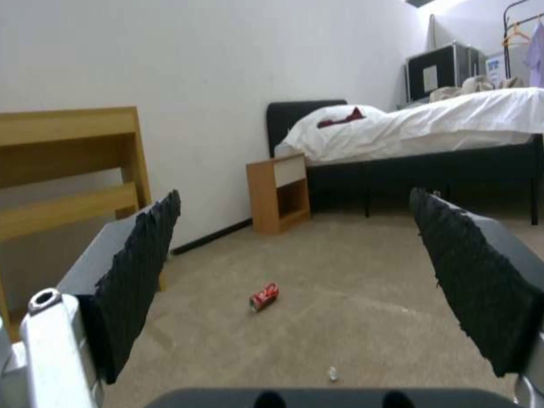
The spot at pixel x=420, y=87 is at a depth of 5.28 m.
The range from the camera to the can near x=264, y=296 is 1.26 m.
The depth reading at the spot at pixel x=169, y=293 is 1.62 m.
